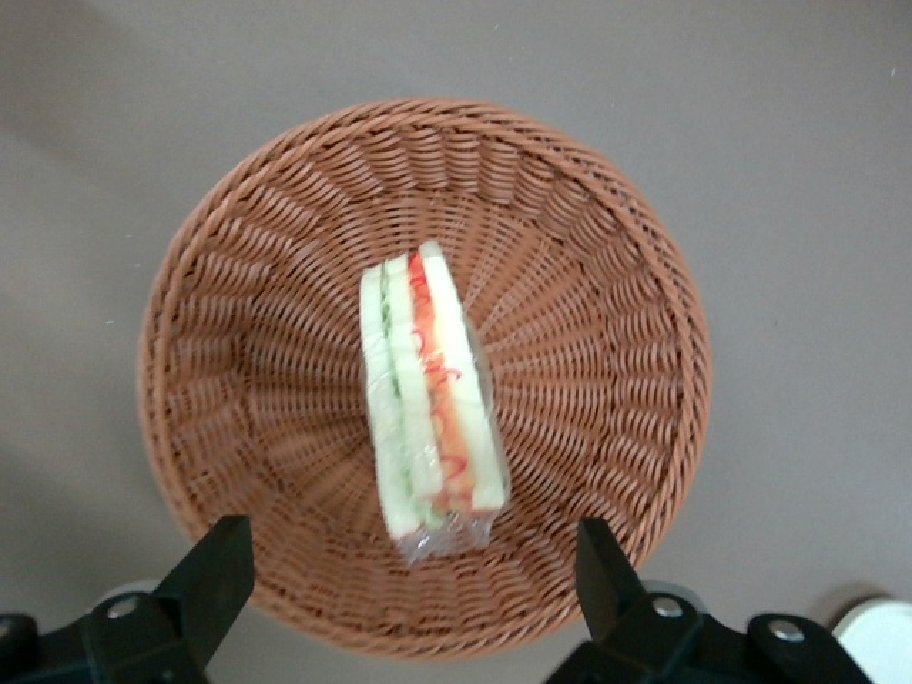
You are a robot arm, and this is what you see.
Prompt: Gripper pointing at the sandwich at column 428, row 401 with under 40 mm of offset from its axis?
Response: Yes

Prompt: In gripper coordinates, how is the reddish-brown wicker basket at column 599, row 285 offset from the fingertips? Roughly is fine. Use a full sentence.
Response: I can touch the reddish-brown wicker basket at column 599, row 285 with my fingertips by moving 92 mm to the right, 62 mm up and 163 mm forward.

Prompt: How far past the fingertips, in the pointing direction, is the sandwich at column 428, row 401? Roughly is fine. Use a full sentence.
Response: Measured along the approach axis, the fingertips are short of the sandwich at column 428, row 401 by 74 mm.

